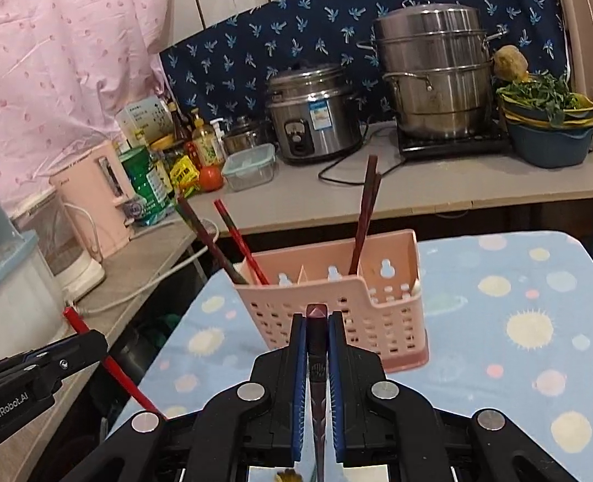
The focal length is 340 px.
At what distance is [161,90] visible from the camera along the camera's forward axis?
3.961 feet

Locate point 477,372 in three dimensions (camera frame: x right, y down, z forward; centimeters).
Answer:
(19.4, 14.4, 31.3)

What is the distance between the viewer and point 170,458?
6.2 centimetres

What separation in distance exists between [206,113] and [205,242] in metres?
1.088

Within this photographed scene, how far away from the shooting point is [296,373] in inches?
3.46

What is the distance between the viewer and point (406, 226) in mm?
710

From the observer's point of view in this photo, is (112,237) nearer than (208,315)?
No

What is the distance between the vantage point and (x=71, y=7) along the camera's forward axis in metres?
0.721

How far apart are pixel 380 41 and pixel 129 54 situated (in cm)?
84.7

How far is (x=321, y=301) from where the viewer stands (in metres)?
0.320

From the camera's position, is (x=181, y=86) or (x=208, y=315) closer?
(x=208, y=315)

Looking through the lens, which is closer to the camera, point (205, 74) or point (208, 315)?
point (208, 315)

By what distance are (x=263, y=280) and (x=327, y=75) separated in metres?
0.665

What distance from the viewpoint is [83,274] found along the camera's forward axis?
2.064 ft

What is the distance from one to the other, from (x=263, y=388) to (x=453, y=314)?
1.268ft

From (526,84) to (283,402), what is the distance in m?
0.791

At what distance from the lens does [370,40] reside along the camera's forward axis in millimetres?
943

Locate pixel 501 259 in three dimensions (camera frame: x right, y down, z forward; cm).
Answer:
(31.0, 2.9, 45.1)

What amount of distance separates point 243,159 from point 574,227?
0.907 meters

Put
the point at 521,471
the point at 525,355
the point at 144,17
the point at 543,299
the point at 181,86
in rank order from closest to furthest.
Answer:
1. the point at 521,471
2. the point at 525,355
3. the point at 543,299
4. the point at 144,17
5. the point at 181,86

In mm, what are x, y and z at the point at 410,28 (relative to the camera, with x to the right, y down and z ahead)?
(242, -466, 610)

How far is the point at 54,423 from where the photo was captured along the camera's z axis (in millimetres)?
333

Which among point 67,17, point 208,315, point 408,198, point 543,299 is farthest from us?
point 67,17
